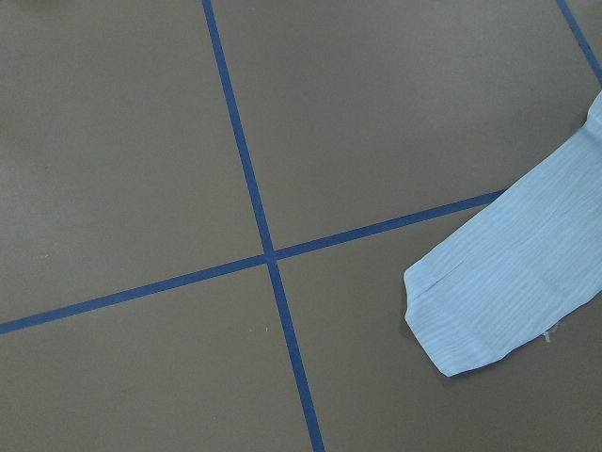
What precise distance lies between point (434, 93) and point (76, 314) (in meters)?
0.435

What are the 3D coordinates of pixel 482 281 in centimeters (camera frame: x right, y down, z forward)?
(17.4, 5.0, 42.1)

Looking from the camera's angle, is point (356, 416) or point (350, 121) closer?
point (356, 416)

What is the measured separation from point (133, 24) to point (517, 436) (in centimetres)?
59.2

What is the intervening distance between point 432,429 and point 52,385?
35.3 centimetres

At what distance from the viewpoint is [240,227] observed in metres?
0.446

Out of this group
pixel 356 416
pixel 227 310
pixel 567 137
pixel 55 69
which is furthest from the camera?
pixel 55 69

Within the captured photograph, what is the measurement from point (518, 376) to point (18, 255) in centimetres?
50.1

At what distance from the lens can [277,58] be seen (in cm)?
49.8

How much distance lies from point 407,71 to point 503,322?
28.4 cm

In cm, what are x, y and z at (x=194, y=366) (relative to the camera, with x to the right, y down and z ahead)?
(-10.1, 13.0, 41.0)

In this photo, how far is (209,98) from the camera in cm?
48.7

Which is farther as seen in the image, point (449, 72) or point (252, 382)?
point (449, 72)

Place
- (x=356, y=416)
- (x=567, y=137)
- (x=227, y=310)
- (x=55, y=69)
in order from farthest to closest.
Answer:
(x=55, y=69)
(x=567, y=137)
(x=227, y=310)
(x=356, y=416)

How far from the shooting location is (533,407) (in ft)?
1.284

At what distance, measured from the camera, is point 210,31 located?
511 millimetres

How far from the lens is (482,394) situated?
1.300 ft

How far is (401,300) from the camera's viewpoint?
42.1 cm

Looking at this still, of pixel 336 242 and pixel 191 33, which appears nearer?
pixel 336 242

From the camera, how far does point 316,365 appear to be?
0.407 meters

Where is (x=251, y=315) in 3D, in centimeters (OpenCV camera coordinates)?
(-4.8, 8.4, 42.2)

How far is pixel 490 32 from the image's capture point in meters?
0.499

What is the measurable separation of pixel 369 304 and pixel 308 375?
8.7 cm
